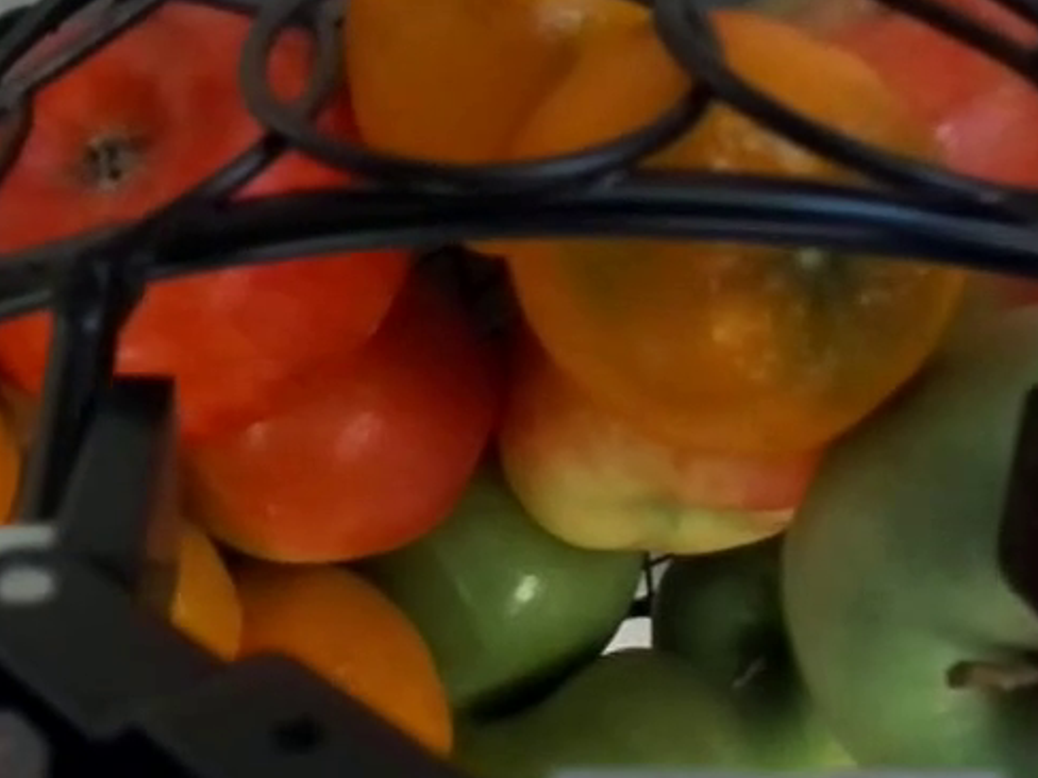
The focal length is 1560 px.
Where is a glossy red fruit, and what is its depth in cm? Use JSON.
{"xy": [337, 453], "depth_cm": 22.4}
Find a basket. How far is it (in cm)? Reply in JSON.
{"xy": [581, 209], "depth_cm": 15.3}
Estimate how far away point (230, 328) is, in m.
0.20
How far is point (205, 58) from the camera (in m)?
0.21
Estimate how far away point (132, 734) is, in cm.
9.3
